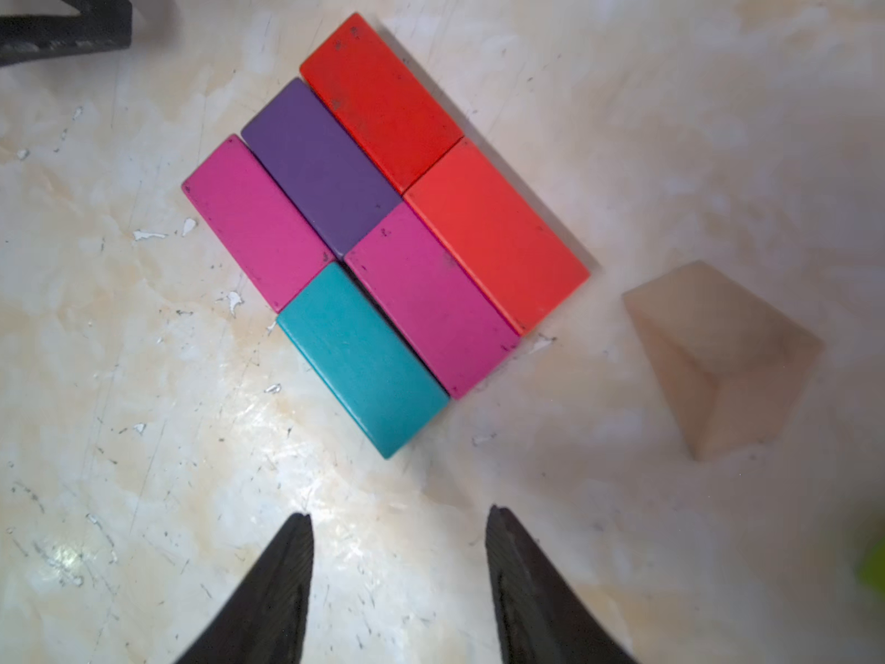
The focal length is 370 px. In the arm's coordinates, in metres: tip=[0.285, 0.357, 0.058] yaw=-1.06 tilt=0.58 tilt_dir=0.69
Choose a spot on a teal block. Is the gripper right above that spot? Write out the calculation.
Teal block: at (373, 372)
Where the gripper would land: (414, 480)
Offset right in the picture ~ -0.013 m
Offset up in the picture ~ 0.037 m
Picture right, in the arm's axes = (cos(yaw), sin(yaw)) = (cos(-1.06), sin(-1.06)) = (0.489, -0.872)
Picture up, in the arm's axes = (-sin(yaw), cos(yaw)) = (0.872, 0.489)
Move = offset right * picture right + offset up * picture up = -0.013 * (0.489, -0.872) + 0.037 * (0.872, 0.489) = (0.026, 0.029) m
Target = tip + move = (0.285, 0.357) + (0.026, 0.029) = (0.311, 0.386) m
Distance to move = sqrt(0.026**2 + 0.029**2) = 0.039 m
Lined up (within 0.02 m)? 0.039 >= 0.02, so no
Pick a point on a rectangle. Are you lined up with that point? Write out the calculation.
Rectangle: at (240, 201)
Where the gripper would land: (414, 480)
Offset right in the picture ~ -0.062 m
Offset up in the picture ~ 0.093 m
Picture right, in the arm's axes = (cos(yaw), sin(yaw)) = (cos(-1.06), sin(-1.06)) = (0.489, -0.872)
Picture up, in the arm's axes = (-sin(yaw), cos(yaw)) = (0.872, 0.489)
Move = offset right * picture right + offset up * picture up = -0.062 * (0.489, -0.872) + 0.093 * (0.872, 0.489) = (0.051, 0.100) m
Target = tip + move = (0.285, 0.357) + (0.051, 0.100) = (0.336, 0.457) m
Distance to move = sqrt(0.051**2 + 0.100**2) = 0.112 m
Lined up (within 0.02 m)? 0.112 >= 0.02, so no
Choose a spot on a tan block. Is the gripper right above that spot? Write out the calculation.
Tan block: at (730, 353)
Where the gripper would land: (414, 480)
Offset right in the picture ~ 0.091 m
Offset up in the picture ~ 0.043 m
Picture right, in the arm's axes = (cos(yaw), sin(yaw)) = (cos(-1.06), sin(-1.06)) = (0.489, -0.872)
Picture up, in the arm's axes = (-sin(yaw), cos(yaw)) = (0.872, 0.489)
Move = offset right * picture right + offset up * picture up = 0.091 * (0.489, -0.872) + 0.043 * (0.872, 0.489) = (0.082, -0.058) m
Target = tip + move = (0.285, 0.357) + (0.082, -0.058) = (0.367, 0.299) m
Distance to move = sqrt(0.082**2 + (-0.058)**2) = 0.100 m
Lined up (within 0.02 m)? 0.100 >= 0.02, so no
